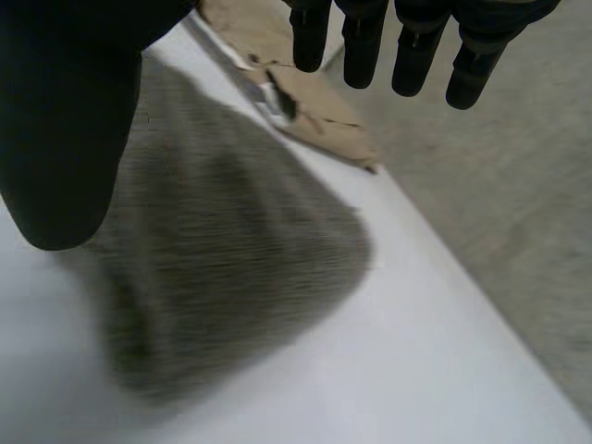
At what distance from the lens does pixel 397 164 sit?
79.2 cm

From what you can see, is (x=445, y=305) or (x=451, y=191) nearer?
(x=445, y=305)

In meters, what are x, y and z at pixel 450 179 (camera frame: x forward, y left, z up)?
(0.715, -0.311, 0.077)

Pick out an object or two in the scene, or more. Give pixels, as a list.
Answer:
- towel (221, 259)

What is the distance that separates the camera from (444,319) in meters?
0.428

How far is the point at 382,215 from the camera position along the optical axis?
1.762 ft

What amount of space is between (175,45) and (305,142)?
207 mm

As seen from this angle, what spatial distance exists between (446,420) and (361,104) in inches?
28.38

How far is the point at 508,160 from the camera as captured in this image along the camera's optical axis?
65.3cm

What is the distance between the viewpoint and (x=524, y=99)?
0.646 meters

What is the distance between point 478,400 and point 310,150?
0.351 meters

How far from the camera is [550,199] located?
60.8cm

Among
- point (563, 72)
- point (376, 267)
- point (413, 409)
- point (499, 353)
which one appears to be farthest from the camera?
point (563, 72)

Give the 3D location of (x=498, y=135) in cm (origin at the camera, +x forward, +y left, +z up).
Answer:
(66.9, -37.9, 15.5)

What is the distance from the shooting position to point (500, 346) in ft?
1.676

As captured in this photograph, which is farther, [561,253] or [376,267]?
[561,253]

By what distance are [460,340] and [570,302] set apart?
298 millimetres

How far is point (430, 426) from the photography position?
26.8 centimetres
